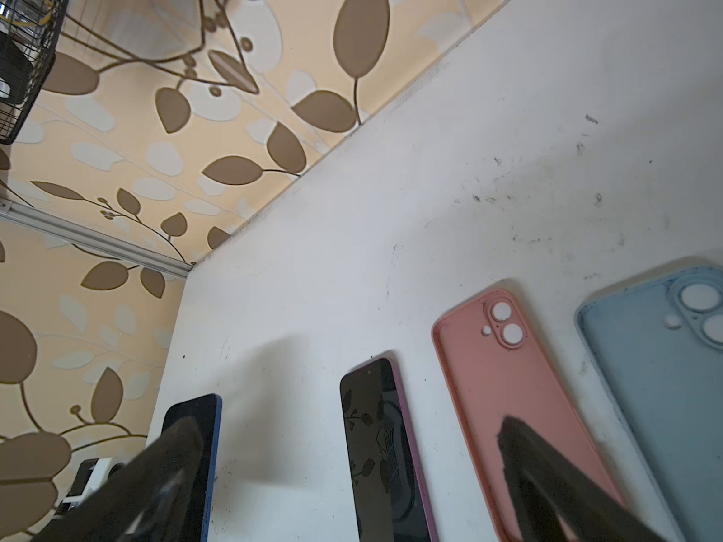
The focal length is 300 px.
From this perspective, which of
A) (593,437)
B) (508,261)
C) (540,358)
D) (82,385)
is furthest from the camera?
(82,385)

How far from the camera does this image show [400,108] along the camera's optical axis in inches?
16.62

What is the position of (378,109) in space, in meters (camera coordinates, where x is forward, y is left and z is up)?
(0.472, -0.026, 0.236)

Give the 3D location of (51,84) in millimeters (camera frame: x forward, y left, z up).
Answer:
(423, 466, 260)

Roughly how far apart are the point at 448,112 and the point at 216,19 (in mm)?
316

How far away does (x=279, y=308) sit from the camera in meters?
0.464

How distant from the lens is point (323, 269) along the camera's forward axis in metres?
0.421

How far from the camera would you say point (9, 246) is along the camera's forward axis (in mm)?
615

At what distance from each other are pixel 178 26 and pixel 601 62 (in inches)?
18.59

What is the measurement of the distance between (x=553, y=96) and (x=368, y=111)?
0.923 ft

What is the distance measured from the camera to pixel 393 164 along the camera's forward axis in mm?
393

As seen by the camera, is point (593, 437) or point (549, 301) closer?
point (593, 437)

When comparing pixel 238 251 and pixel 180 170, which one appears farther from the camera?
pixel 238 251

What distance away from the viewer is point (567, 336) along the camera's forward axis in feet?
0.700

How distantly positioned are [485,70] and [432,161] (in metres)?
0.107

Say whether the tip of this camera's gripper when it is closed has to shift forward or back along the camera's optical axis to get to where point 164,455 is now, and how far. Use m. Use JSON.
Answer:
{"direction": "back", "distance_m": 0.017}

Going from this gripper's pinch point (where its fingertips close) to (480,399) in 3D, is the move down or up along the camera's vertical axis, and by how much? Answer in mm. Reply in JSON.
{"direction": "down", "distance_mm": 40}

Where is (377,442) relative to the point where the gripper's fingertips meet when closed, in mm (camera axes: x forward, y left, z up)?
(178, -18, -94)

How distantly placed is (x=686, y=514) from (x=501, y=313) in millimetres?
128

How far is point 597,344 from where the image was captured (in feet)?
0.662

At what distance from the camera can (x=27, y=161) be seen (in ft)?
1.746

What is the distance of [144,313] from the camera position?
78.0 centimetres

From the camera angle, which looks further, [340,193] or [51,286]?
[51,286]

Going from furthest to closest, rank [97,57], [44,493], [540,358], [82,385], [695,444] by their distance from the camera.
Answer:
[82,385] > [44,493] > [97,57] > [540,358] > [695,444]

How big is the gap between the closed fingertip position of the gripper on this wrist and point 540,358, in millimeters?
176

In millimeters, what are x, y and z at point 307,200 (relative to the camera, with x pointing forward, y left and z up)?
(516, 95, 114)

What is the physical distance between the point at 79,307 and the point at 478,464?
879 mm
